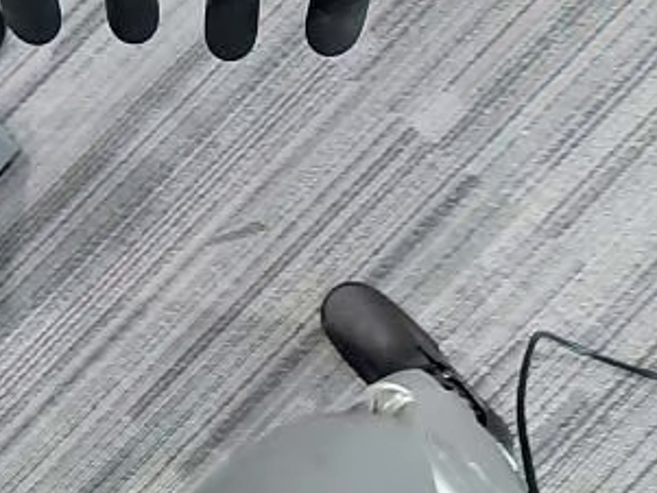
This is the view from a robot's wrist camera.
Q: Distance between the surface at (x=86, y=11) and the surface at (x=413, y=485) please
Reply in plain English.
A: The direct distance between the surface at (x=86, y=11) and the surface at (x=413, y=485) works out to 0.579 meters.
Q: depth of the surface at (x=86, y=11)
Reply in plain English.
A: Along the camera's viewing axis, the surface at (x=86, y=11) is 0.661 meters out.
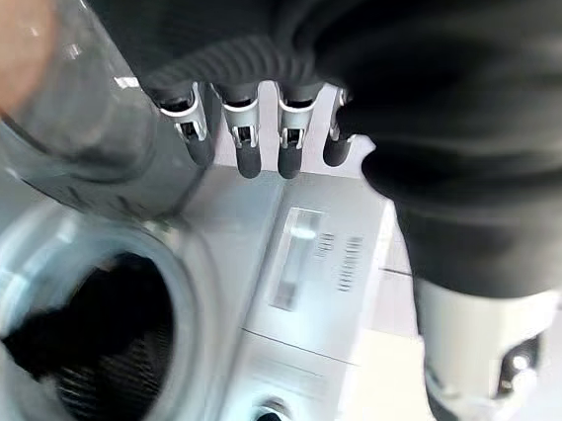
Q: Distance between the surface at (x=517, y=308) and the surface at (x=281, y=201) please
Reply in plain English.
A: The direct distance between the surface at (x=517, y=308) and the surface at (x=281, y=201) works out to 0.291 meters.
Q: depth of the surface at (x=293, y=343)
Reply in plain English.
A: Along the camera's viewing axis, the surface at (x=293, y=343) is 0.340 meters out.
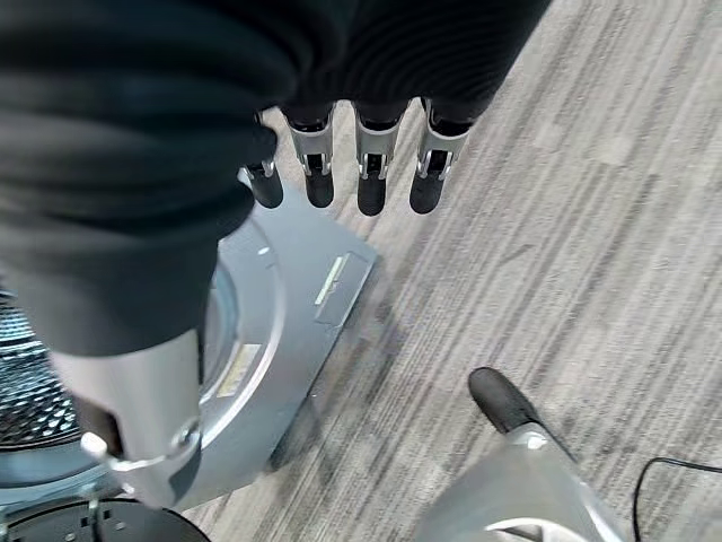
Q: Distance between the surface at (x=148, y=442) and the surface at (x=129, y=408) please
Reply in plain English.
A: The direct distance between the surface at (x=148, y=442) and the surface at (x=129, y=408) works out to 0.011 meters.
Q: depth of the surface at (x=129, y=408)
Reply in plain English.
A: Along the camera's viewing axis, the surface at (x=129, y=408) is 0.069 meters out.
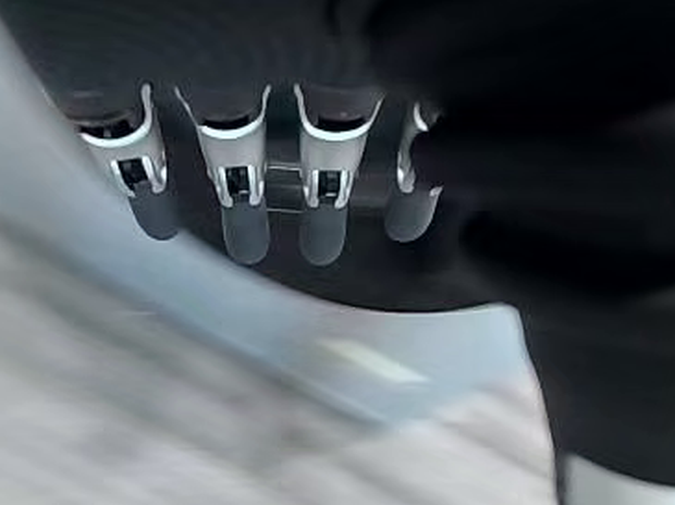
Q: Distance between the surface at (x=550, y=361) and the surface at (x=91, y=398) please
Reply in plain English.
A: The direct distance between the surface at (x=550, y=361) and the surface at (x=91, y=398) works out to 0.627 meters.
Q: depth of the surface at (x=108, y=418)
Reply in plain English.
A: Along the camera's viewing axis, the surface at (x=108, y=418) is 0.620 meters out.
